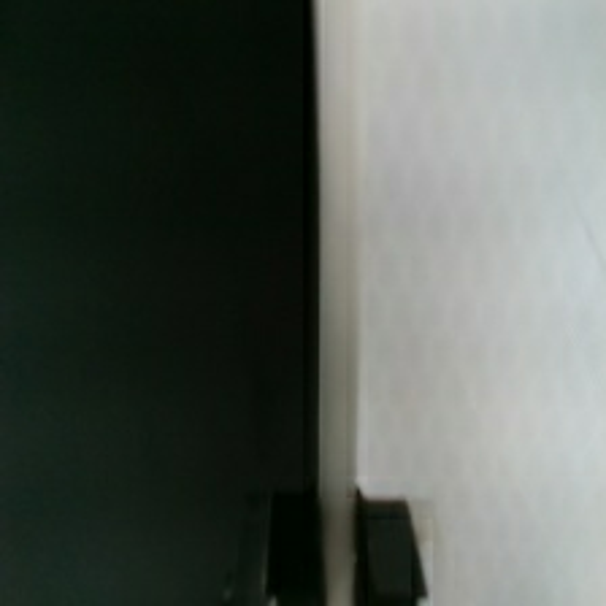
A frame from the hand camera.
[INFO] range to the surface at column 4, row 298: 0.125 metres
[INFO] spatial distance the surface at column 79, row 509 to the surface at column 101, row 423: 0.020 metres
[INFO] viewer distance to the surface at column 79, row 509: 0.138 metres
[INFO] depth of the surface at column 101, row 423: 0.132 metres
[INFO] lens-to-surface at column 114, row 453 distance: 0.134 metres
